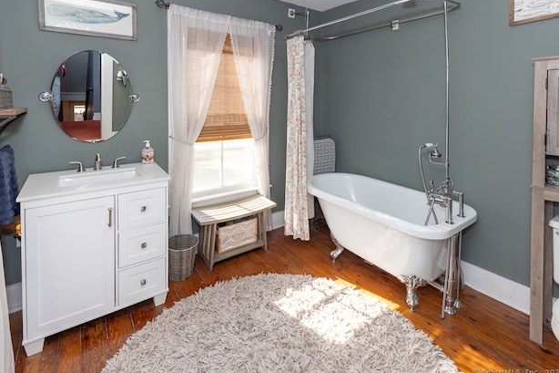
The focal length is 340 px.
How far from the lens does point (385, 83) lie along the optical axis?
3.25 meters

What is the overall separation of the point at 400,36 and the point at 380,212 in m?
1.73

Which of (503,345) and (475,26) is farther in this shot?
(475,26)

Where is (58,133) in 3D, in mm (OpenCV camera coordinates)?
(-1604, -384, 2422)

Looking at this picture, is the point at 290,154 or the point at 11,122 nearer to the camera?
the point at 11,122

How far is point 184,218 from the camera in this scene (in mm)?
3016

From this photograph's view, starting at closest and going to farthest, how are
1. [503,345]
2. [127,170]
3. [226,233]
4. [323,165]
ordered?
[503,345] < [127,170] < [226,233] < [323,165]

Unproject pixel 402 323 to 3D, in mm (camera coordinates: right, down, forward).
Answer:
(813, 900, 2223)

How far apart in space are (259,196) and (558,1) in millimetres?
2717

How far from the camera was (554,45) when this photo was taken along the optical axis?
215cm

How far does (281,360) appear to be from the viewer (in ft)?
6.22

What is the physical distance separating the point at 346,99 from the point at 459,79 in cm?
124

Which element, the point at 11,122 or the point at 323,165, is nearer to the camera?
the point at 11,122

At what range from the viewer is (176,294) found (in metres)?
2.58

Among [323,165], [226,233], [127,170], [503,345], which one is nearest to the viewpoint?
[503,345]

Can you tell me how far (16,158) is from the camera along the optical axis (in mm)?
2293

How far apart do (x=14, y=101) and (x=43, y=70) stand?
28 cm

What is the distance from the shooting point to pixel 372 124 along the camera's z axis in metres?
3.44

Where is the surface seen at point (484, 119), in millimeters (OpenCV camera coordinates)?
(1553, -503, 2547)

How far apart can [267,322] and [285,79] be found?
249cm

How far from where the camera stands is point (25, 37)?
2213 millimetres

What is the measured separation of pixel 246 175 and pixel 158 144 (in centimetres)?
103

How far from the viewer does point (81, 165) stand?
2421 mm
